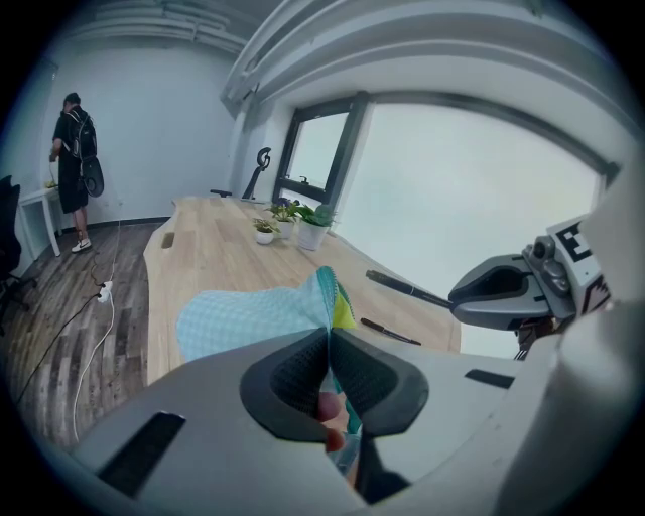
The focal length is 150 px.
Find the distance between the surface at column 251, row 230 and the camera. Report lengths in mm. 553
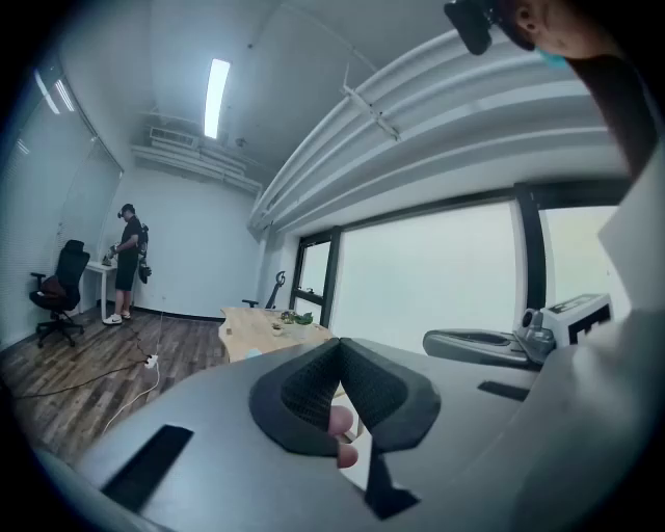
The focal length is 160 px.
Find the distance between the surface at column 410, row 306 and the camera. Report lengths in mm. 1085
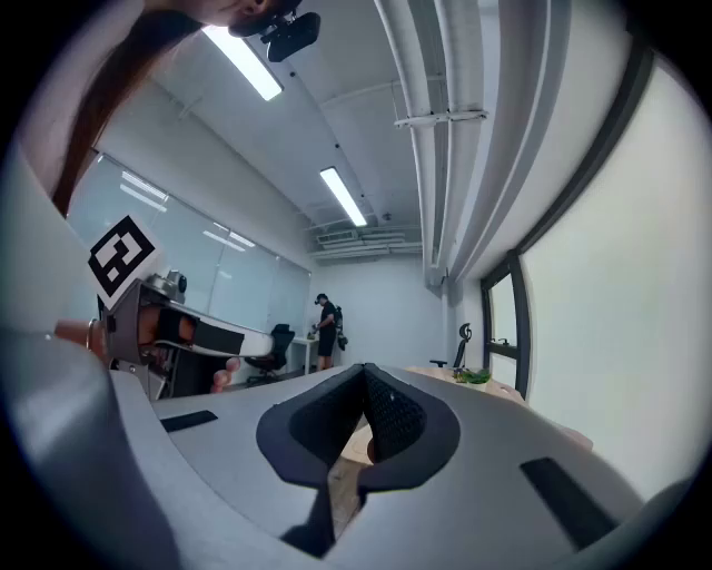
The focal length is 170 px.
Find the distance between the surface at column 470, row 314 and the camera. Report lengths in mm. 2027
